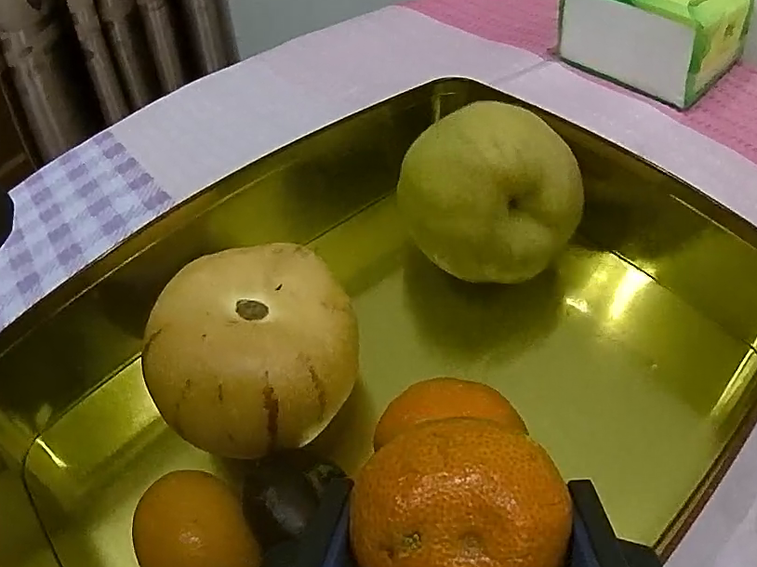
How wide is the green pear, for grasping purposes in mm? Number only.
63
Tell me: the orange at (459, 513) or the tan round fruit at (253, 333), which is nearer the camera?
orange
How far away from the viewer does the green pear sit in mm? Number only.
180
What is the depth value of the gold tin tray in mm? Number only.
196
